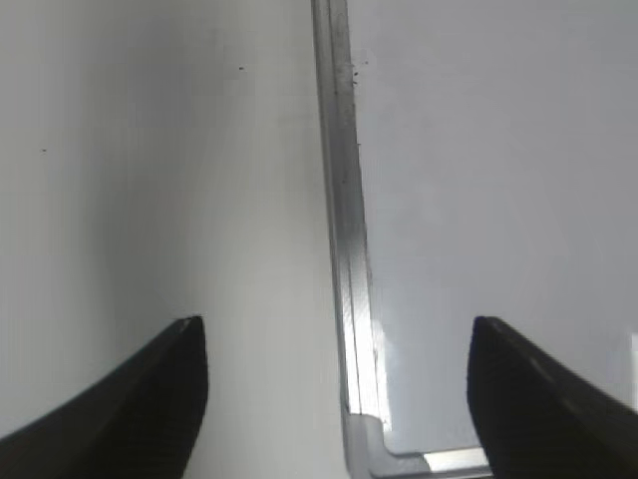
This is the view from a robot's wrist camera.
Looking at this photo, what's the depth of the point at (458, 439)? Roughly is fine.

11 in

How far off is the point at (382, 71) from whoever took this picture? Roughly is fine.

11 in

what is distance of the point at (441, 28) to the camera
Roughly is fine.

11 in

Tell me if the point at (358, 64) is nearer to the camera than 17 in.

yes

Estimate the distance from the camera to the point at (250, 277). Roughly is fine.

11 in

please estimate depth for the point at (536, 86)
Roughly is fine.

11 in

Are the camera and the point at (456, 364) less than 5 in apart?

no

